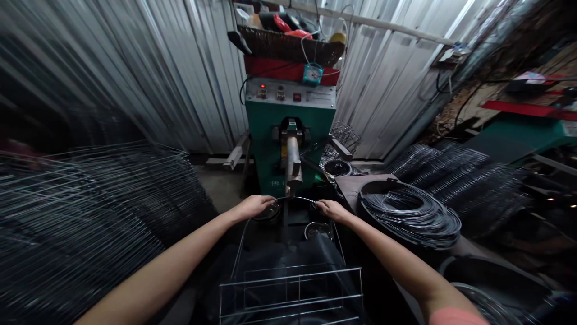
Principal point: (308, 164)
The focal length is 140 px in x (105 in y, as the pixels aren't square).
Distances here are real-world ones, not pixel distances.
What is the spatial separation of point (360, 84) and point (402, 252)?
1.29m

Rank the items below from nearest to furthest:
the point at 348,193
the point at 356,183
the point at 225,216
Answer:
the point at 225,216 → the point at 348,193 → the point at 356,183

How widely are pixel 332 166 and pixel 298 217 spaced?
0.65 m

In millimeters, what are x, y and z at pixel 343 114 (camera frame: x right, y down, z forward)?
(302, -576, 1236)

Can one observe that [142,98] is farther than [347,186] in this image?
Yes

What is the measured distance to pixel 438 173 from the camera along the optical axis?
131.0 centimetres

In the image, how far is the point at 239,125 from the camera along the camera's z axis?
120.3cm

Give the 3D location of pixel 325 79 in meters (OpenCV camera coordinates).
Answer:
(0.071, -0.481, 0.605)

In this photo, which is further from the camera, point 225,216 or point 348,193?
point 348,193

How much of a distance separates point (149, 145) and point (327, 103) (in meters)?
0.70

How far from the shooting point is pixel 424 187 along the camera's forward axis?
4.385 feet

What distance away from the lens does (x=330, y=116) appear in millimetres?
604

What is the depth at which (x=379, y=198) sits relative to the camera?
72.1cm

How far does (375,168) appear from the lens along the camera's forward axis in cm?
188.7

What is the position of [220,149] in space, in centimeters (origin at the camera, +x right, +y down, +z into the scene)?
(-85.4, -19.6, 138.0)

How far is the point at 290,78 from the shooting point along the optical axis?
0.56 metres

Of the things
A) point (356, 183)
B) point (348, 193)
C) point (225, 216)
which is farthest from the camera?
point (356, 183)

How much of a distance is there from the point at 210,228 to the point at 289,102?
0.56 metres

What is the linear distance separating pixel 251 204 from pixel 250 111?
18.16 inches

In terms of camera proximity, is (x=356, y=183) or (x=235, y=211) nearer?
(x=235, y=211)

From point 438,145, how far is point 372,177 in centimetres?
110.7

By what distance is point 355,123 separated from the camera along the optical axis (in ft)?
4.32

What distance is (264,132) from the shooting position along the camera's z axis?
24.39 inches
